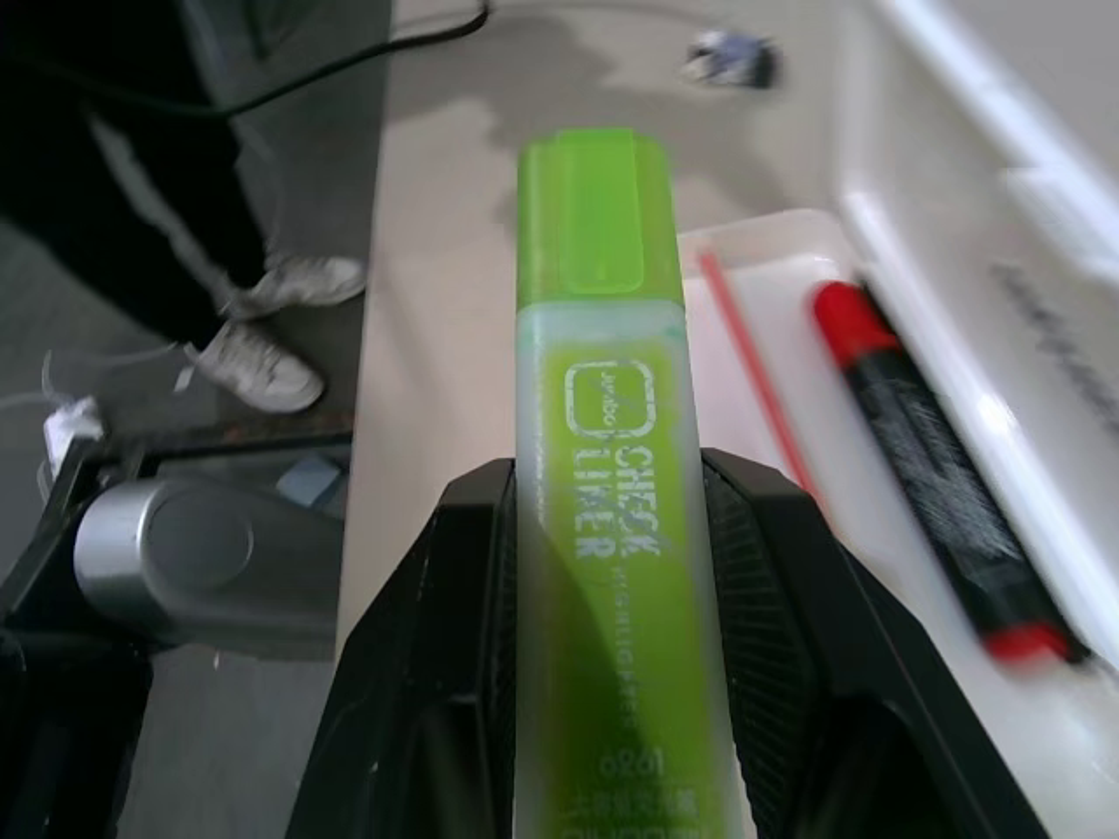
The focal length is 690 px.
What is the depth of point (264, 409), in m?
1.10
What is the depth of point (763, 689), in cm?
6.8
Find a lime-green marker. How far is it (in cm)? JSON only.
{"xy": [623, 726], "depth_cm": 7.7}
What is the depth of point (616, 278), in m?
0.10
